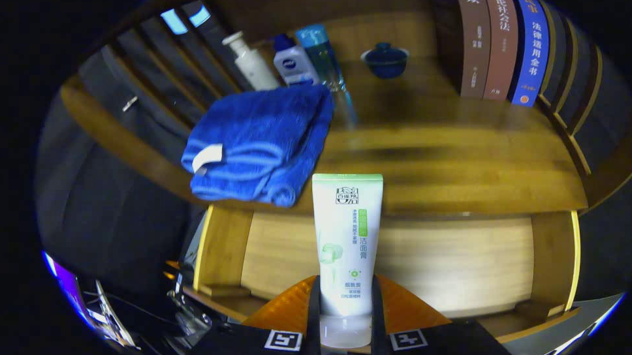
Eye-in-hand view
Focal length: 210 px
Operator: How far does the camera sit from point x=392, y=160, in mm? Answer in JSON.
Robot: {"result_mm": 220}
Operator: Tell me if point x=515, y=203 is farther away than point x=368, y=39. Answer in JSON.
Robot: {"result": false}
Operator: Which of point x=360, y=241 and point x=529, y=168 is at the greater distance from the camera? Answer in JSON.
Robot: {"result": "point x=529, y=168"}
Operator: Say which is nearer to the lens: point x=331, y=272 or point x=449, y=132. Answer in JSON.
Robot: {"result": "point x=331, y=272"}
